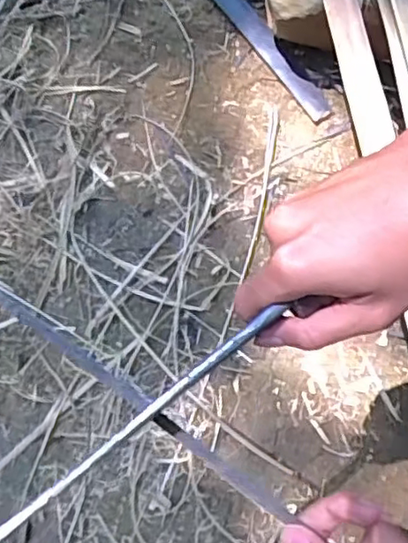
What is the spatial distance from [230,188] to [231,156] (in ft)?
0.15

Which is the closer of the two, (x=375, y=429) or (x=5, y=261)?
(x=375, y=429)

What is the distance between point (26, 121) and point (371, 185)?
2.303 ft

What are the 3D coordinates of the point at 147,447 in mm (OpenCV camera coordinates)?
(-64, 205, 793)

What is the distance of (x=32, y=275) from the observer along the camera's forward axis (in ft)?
2.81

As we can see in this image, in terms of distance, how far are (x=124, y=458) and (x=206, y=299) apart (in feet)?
0.69

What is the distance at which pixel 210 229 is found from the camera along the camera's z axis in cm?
84.1

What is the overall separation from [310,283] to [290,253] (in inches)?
0.64

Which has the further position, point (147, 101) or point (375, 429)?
point (147, 101)

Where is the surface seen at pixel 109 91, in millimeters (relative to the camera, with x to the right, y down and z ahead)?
(-129, -255, 891)

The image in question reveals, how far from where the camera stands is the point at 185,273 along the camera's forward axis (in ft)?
2.75

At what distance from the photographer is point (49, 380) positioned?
2.735 ft

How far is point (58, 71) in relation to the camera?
35.44 inches

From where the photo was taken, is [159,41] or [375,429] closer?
[375,429]

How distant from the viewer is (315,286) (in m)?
0.28

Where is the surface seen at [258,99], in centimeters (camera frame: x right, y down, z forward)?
(7.7, -24.1, 86.3)

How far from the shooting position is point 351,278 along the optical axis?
280 mm

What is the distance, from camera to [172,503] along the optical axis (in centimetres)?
78.2

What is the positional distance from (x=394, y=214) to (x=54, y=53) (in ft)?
2.47

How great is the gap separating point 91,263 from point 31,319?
10.0cm

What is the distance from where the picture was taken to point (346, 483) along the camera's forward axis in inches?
29.91
